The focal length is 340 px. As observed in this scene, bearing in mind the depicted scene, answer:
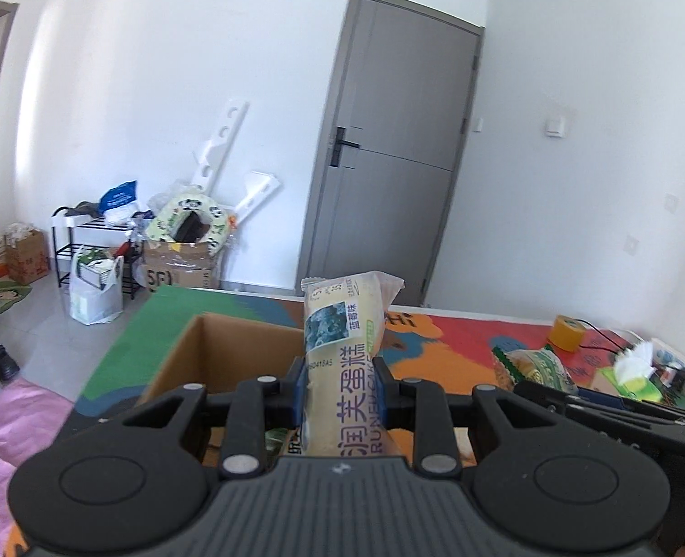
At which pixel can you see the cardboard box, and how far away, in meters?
[235, 348], 0.298 meters

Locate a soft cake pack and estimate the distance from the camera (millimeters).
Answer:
(344, 343), 137 millimeters

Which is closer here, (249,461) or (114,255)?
(249,461)

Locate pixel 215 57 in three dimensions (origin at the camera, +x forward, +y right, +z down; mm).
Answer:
(1477, -697, -1222)

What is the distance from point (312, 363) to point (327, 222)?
6.047 feet

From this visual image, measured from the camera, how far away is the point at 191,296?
1.704 feet

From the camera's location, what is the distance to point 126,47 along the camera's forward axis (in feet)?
4.354

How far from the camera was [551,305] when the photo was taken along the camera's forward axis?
3.597 ft

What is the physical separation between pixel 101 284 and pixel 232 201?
2.798 feet

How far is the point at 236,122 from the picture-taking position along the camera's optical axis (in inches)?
63.94

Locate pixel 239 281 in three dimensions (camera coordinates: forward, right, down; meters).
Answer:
(1.989, -0.623, 0.015)

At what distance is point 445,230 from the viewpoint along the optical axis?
6.657ft

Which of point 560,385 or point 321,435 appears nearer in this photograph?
point 321,435

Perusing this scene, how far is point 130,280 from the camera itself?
1690mm

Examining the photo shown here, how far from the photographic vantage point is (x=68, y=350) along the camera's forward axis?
1198 millimetres

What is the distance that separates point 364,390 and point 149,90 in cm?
206.9

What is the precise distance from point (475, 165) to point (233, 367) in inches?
71.10

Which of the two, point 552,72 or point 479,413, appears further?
point 552,72

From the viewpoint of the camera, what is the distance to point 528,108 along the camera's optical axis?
4.123 feet
